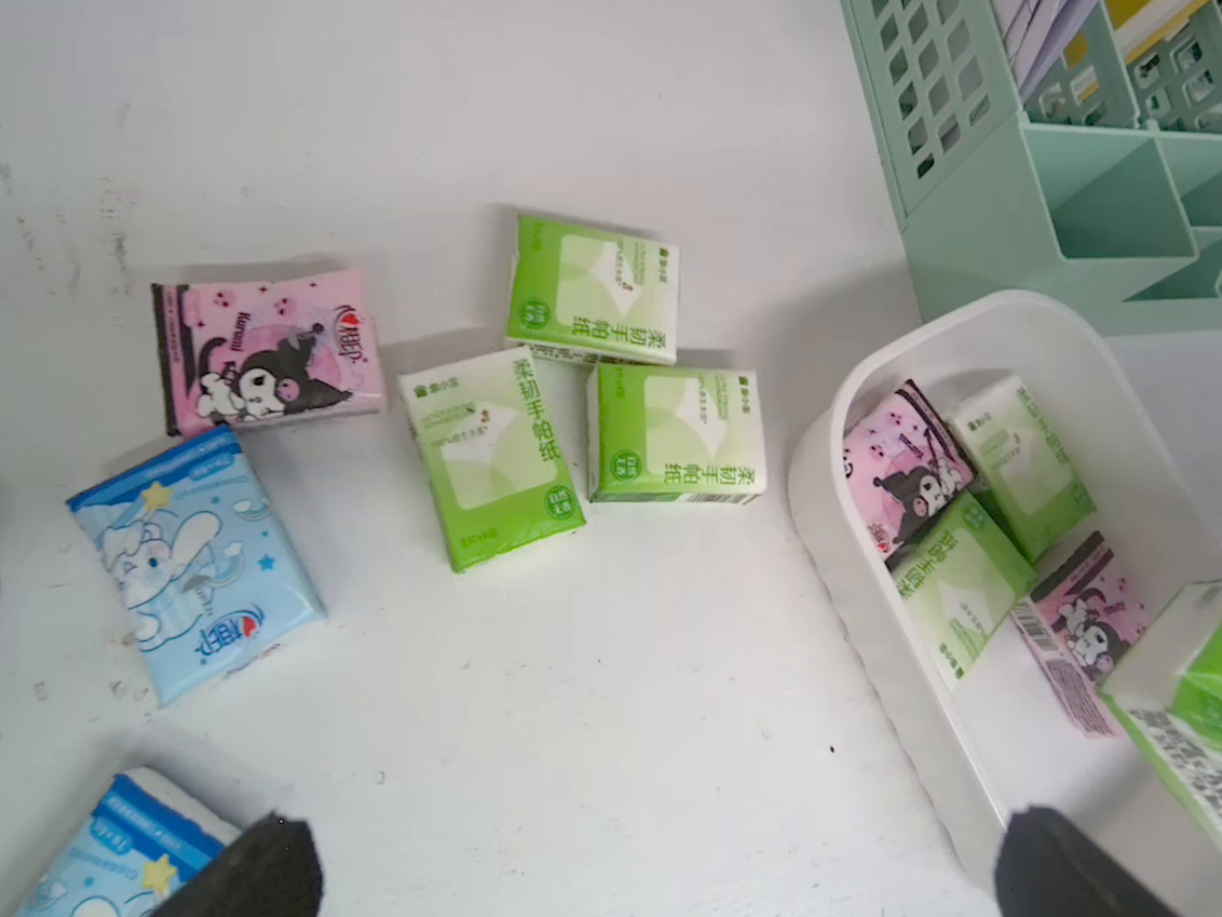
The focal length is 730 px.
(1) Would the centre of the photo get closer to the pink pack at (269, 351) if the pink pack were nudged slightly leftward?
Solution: no
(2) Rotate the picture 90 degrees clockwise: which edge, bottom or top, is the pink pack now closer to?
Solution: top
